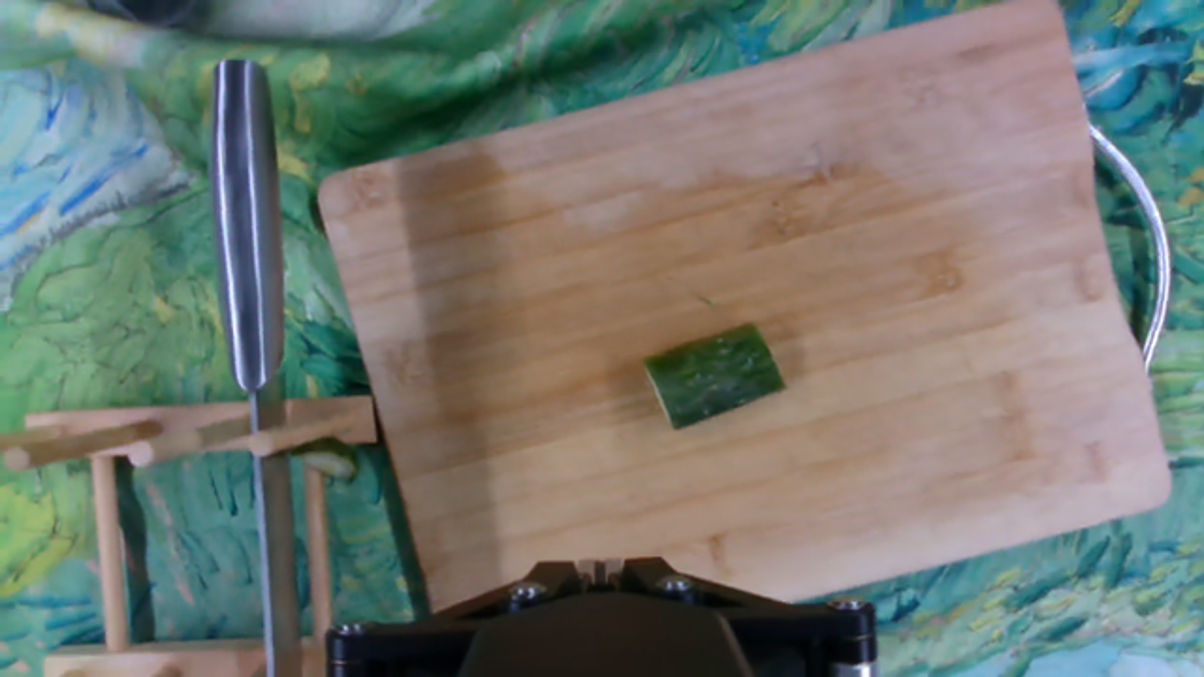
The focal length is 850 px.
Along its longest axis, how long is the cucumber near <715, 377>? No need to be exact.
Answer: 2 inches.
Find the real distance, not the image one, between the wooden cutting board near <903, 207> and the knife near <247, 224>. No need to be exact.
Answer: 11 inches.
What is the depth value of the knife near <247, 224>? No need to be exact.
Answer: 12 inches.
